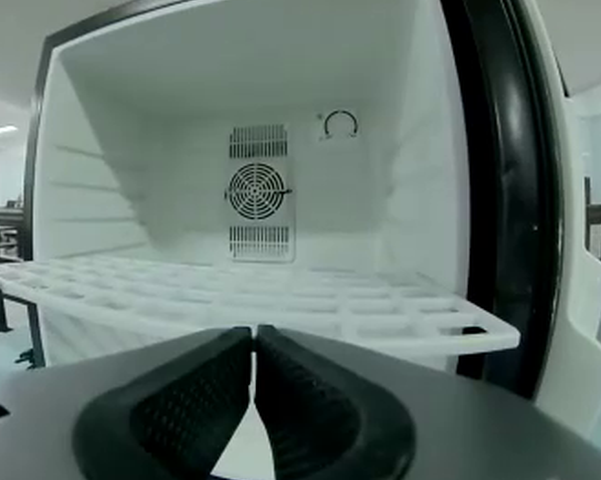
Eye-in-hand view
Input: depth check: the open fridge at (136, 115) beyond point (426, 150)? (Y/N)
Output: Y
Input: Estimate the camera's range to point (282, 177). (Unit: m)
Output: 0.381
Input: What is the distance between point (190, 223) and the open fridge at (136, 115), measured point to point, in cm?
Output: 18.3
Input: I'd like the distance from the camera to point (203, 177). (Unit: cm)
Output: 39.0
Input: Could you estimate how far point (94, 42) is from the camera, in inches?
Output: 7.0
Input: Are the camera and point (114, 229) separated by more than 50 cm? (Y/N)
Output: N
